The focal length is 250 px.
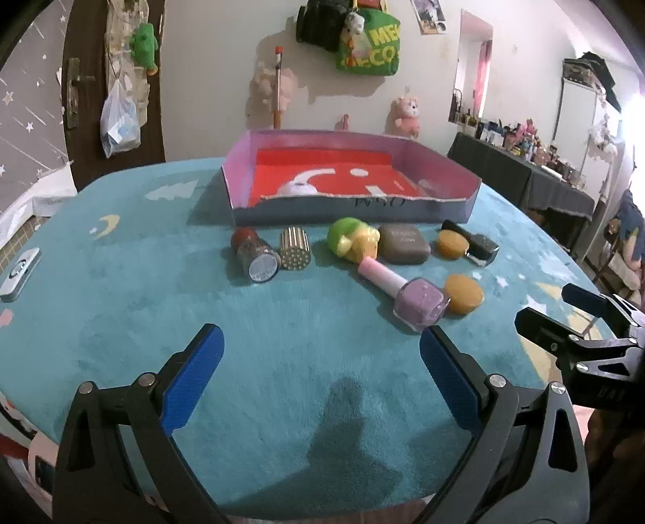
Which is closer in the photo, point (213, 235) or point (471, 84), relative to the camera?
point (213, 235)

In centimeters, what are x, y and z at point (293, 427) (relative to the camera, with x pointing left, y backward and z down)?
(1.4, -10.9, 9.0)

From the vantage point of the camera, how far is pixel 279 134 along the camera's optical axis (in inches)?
15.49

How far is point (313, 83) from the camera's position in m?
1.092

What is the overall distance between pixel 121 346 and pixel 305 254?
164 mm

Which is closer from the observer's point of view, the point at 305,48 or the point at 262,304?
the point at 262,304

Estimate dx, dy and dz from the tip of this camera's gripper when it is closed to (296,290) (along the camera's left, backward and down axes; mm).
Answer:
(18, -60, -9)

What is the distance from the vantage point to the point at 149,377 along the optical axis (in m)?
0.062

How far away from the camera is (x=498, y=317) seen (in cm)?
17.4

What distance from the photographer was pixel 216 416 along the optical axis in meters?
0.107

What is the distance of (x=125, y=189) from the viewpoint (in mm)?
342

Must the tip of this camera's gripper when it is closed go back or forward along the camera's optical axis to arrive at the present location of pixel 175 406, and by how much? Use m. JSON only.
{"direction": "back", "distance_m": 0.071}

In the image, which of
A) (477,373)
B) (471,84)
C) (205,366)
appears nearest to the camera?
(477,373)

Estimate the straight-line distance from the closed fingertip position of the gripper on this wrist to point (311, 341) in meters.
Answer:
0.032

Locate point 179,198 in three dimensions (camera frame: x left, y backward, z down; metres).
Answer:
(0.200, -0.307, -0.083)

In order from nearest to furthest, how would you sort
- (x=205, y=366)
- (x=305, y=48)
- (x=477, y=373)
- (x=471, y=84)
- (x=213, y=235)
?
1. (x=477, y=373)
2. (x=205, y=366)
3. (x=213, y=235)
4. (x=305, y=48)
5. (x=471, y=84)

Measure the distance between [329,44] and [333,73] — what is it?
0.648 feet

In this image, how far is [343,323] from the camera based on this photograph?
168mm

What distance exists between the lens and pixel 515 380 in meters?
0.124

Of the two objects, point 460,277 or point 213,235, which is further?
point 213,235

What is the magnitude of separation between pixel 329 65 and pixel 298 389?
1.422m

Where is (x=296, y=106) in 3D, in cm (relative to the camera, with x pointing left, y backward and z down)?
(13.1, -116.1, -81.3)

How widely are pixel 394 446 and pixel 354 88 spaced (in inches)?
57.54

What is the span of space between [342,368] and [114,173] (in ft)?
2.169

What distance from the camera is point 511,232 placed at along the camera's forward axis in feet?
1.011

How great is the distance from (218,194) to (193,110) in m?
1.186

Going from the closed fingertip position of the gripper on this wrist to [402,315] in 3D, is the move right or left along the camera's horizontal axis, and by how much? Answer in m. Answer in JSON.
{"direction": "right", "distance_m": 0.059}
